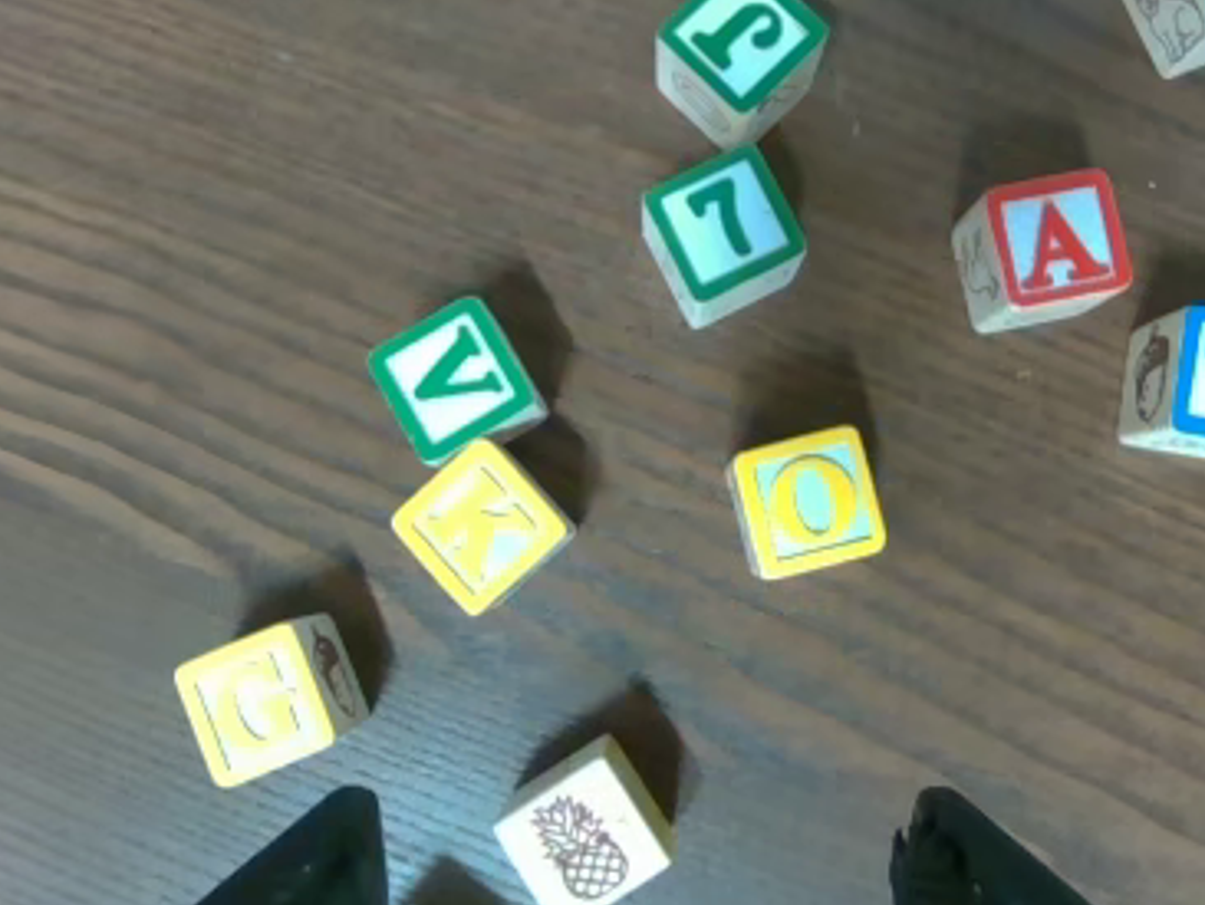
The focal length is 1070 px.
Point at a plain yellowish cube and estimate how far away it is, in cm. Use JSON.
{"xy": [271, 696], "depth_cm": 24.3}
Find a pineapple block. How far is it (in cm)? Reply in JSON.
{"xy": [584, 834], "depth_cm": 24.0}
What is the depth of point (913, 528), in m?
0.272
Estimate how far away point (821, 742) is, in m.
0.269
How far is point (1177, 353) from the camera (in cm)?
24.6
